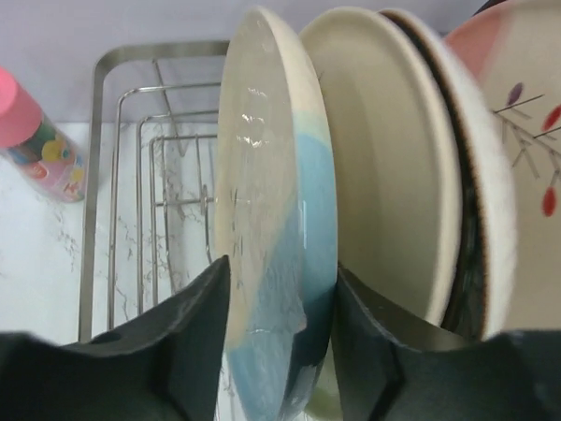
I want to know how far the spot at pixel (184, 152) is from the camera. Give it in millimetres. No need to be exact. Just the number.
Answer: 342
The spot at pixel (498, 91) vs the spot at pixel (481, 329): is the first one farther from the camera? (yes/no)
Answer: Yes.
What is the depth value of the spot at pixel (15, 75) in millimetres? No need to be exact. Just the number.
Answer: 290
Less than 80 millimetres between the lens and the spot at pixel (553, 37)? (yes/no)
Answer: No.
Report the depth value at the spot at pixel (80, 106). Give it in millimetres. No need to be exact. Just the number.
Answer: 328
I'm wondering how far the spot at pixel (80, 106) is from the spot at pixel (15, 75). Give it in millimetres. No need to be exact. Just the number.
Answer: 51
